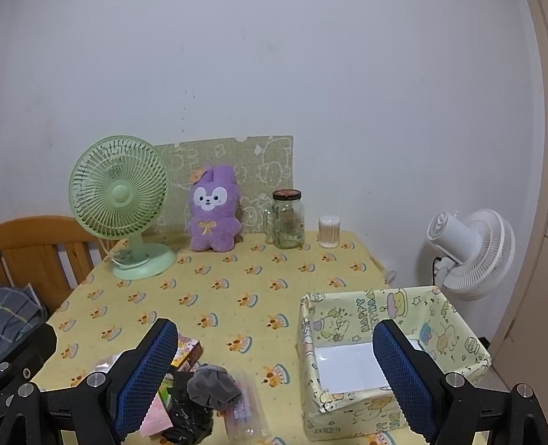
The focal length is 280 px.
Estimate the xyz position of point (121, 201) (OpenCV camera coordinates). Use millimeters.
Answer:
(-294, -47, 475)

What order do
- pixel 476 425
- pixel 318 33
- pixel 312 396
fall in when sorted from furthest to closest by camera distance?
1. pixel 318 33
2. pixel 312 396
3. pixel 476 425

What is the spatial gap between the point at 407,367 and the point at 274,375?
0.966ft

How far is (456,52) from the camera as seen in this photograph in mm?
629

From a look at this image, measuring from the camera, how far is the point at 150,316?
44.4 cm

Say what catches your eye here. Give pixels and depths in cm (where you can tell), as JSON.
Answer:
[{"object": "white floor fan", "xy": [471, 250], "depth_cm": 63.1}, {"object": "paper-wrapped open box", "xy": [349, 369], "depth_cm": 31.1}, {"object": "clear packet", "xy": [246, 413]}, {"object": "black plastic bag", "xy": [187, 420], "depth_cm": 22.5}]

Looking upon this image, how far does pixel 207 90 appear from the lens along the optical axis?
26.55 inches

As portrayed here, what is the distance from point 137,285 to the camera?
1.783 ft

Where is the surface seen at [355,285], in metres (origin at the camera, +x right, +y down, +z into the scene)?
(0.163, 0.124, 0.526)

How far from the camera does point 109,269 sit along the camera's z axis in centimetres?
61.4

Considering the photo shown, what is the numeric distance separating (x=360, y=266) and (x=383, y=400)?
42.7cm

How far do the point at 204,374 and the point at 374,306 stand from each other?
0.23m

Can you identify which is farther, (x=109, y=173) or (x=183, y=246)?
(x=183, y=246)

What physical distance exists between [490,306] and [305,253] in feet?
3.35

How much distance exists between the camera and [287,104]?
698 mm

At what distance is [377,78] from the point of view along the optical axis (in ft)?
2.21

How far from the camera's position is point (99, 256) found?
801mm

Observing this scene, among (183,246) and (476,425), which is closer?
(476,425)
